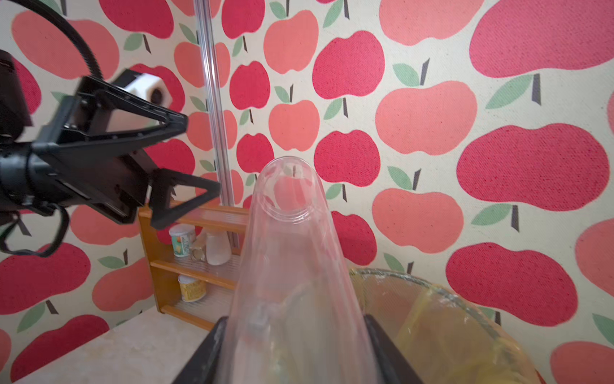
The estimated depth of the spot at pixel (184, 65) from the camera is 0.783 m.
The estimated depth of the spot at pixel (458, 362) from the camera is 0.326 m.
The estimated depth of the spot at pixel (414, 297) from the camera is 0.358 m.
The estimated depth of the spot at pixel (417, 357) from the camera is 0.364 m.
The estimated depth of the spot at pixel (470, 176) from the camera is 0.497 m.
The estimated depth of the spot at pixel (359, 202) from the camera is 0.640 m.
